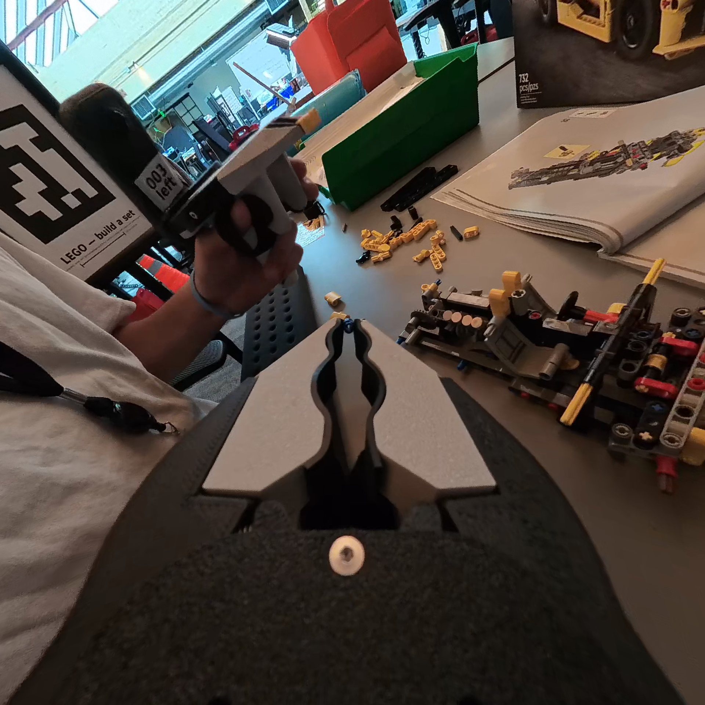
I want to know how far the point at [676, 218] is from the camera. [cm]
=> 21.8 cm
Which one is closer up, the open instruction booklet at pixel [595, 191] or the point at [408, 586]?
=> the point at [408, 586]
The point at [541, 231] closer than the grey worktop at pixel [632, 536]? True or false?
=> false
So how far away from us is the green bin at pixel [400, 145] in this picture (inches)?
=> 19.2 in
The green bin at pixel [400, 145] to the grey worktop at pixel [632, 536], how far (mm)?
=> 554 mm
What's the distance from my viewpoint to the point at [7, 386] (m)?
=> 0.188 m
